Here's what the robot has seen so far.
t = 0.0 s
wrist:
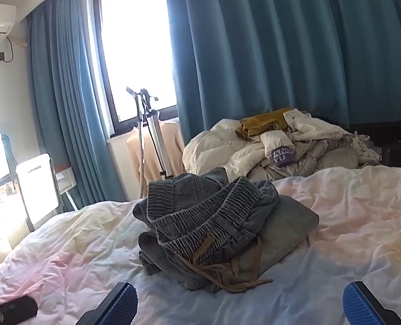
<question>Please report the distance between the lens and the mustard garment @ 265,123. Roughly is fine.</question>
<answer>About 4 feet.</answer>
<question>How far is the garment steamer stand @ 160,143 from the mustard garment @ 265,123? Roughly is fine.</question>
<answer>About 2 feet.</answer>
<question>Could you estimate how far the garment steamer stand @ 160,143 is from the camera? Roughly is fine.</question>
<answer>About 5 feet.</answer>
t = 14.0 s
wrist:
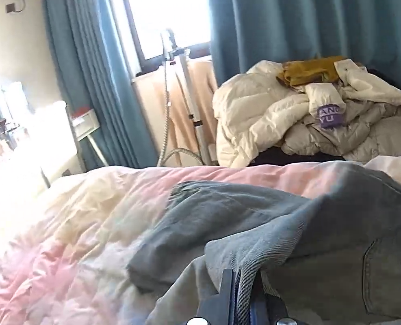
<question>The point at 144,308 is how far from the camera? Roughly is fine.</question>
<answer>About 1 foot.</answer>
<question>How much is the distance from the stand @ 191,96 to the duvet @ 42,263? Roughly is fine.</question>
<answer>About 3 feet.</answer>
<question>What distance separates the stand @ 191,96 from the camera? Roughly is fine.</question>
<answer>About 4 feet.</answer>
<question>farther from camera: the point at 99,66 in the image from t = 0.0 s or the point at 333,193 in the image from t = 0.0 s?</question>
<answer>The point at 99,66 in the image from t = 0.0 s.</answer>
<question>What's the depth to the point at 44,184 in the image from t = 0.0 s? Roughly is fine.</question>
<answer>About 4 feet.</answer>
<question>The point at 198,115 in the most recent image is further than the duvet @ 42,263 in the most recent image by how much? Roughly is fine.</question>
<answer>About 3 feet.</answer>
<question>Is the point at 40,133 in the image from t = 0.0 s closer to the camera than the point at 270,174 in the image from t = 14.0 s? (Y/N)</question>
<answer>N.</answer>
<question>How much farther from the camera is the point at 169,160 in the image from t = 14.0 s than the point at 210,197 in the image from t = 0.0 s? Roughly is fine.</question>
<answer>4 feet.</answer>
